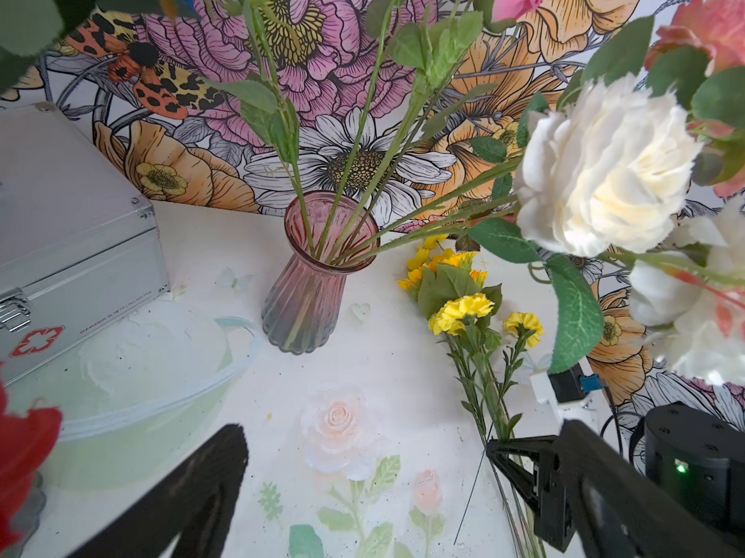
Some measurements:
**Should you shift left or right to be lined up with the vase?**
left

**How far back from the lens is the metal box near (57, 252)? Give it in cm. Digits only.**
27.3

**teleop check: sideways distance from claw to the metal box? Give it in cm.**
29.4 to the left

